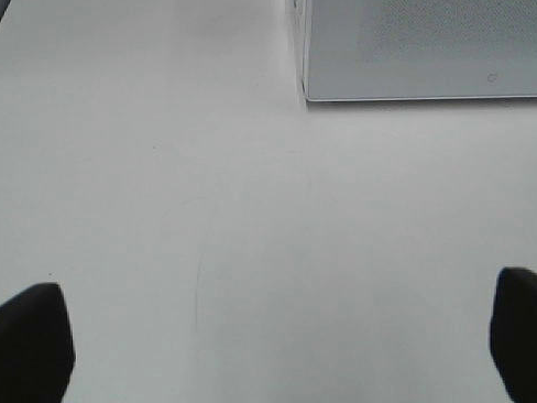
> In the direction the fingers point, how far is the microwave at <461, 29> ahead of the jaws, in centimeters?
Approx. 39.5 centimeters
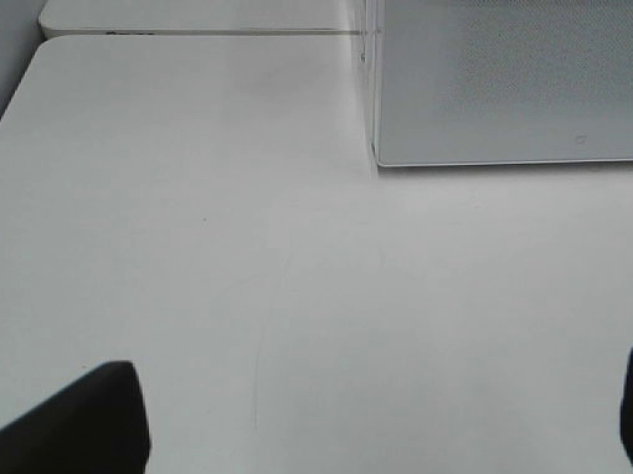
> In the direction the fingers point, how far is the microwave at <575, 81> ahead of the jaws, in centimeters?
Approx. 40.3 centimeters
